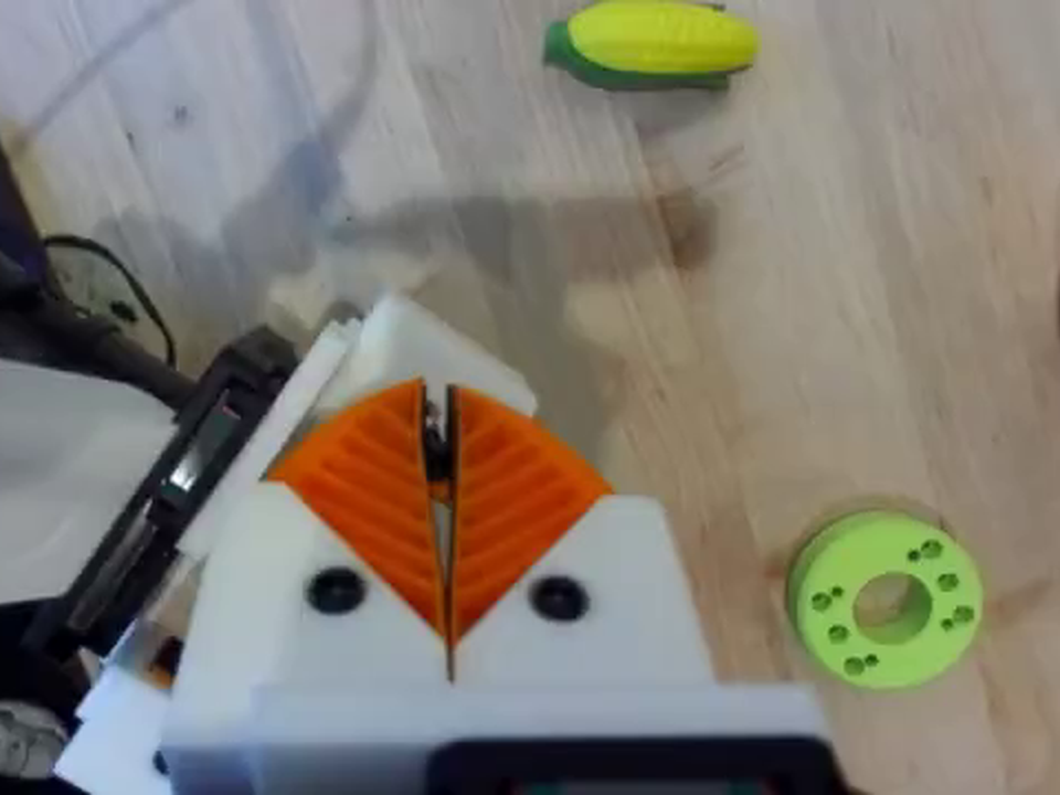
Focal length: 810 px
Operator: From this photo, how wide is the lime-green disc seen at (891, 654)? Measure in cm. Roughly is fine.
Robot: 9 centimetres
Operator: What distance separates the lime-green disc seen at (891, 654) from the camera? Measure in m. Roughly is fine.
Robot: 0.40 metres
